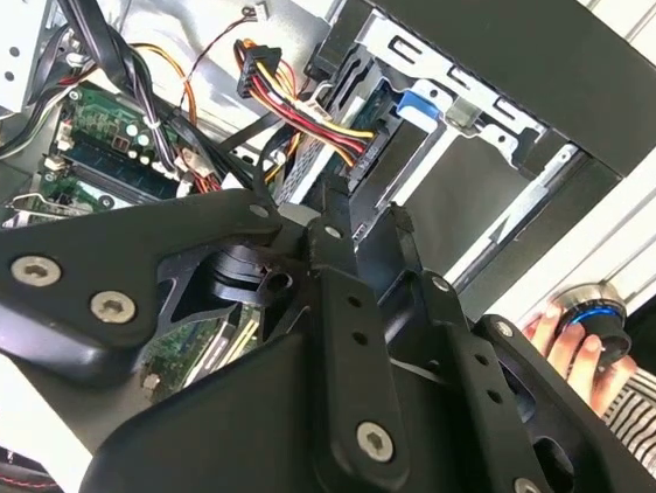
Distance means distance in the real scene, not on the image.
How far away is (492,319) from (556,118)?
94 mm

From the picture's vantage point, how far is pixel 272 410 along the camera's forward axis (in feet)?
0.225

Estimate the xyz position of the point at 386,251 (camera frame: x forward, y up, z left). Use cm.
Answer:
(14.0, -0.2, -1.8)

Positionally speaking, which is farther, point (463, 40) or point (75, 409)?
point (463, 40)

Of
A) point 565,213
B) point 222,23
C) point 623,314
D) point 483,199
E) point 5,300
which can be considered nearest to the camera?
point 5,300

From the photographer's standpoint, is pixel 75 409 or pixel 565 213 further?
pixel 565 213

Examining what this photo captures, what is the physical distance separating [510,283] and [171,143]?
0.211 m

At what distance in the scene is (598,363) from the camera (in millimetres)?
427

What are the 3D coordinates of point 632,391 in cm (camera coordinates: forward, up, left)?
(66.5, -21.0, -44.0)

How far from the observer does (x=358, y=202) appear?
213mm

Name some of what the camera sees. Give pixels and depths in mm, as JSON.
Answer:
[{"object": "striped sleeve", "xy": [646, 411], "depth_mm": 650}, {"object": "round blue-ringed knob", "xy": [592, 313], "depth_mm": 428}]

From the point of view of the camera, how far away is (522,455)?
0.073 meters

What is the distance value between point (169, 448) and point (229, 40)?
1.014 ft

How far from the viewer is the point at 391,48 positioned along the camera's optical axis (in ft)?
0.525

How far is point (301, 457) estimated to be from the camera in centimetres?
6.4

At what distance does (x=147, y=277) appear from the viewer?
2.99 inches

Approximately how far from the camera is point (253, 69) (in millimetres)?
196

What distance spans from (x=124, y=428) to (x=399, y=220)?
0.354ft
